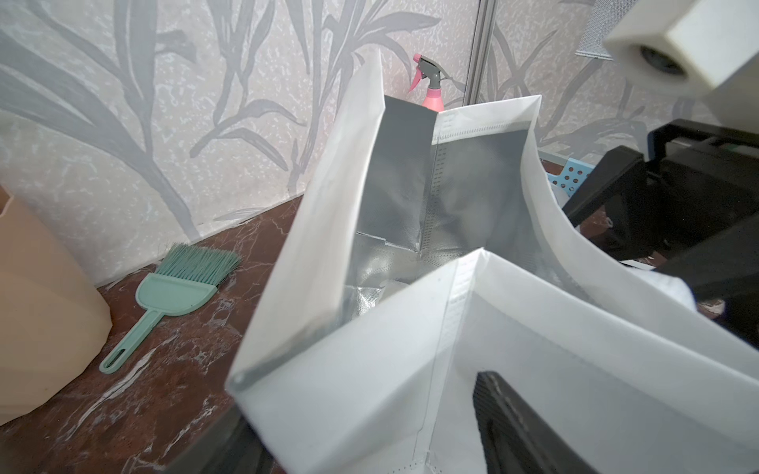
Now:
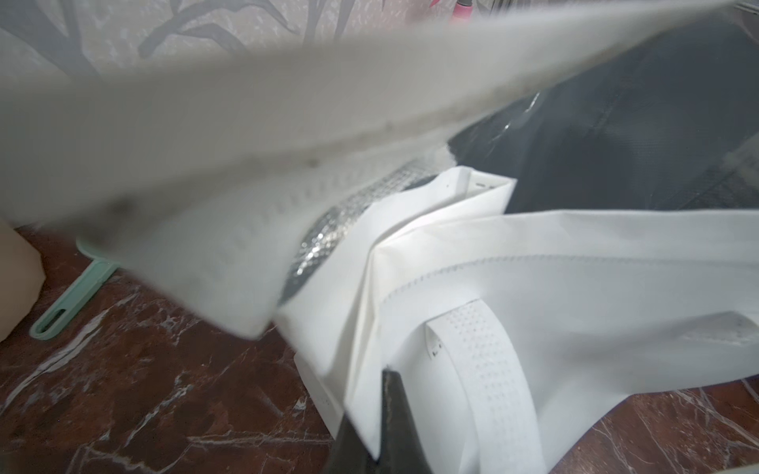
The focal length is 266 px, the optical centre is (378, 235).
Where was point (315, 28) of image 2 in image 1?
[318, 119]
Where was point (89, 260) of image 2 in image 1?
[144, 310]
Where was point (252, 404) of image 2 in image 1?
hidden
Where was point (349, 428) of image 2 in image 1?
on the gripper
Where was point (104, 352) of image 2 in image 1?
[151, 382]
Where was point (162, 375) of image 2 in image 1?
[193, 399]
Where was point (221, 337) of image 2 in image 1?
hidden
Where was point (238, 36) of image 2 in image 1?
[260, 133]
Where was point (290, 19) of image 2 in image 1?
[298, 116]
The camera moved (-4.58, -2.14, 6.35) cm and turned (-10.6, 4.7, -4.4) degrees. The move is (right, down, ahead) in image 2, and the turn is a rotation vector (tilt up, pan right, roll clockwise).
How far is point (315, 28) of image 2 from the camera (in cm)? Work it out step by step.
Match in image 1: (318, 119)
Lens distortion: small, but non-square pixels can throw off triangulation
Depth by eye: about 43.7 cm
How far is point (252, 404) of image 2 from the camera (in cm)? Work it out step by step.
Match in image 1: hidden, so can't triangulate
Depth by eye: about 23.9 cm
